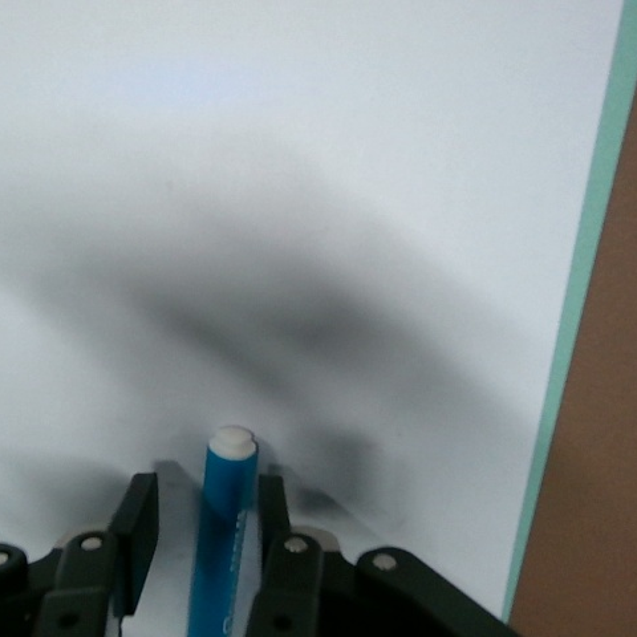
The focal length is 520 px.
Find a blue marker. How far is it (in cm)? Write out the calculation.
Pixel: (224, 531)
Endpoints: (200, 530), (243, 535)
Size in pixels = √((243 - 200)² + (535 - 530)²) = 43 px
Actual size ≈ 1.4 cm
Depth = focal length × actual size / size in pixels = 520 × 1.4 / 43 = 16.9 cm
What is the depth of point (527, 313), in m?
0.157
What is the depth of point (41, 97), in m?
0.157
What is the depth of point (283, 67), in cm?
15.0
